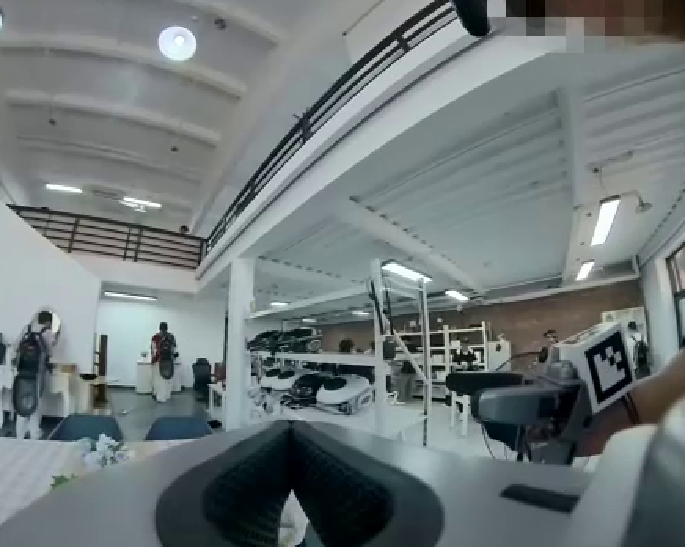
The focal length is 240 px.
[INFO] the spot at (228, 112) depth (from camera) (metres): 4.6
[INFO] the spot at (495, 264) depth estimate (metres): 4.3
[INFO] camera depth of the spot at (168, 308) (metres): 4.8
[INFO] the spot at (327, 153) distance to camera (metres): 1.8
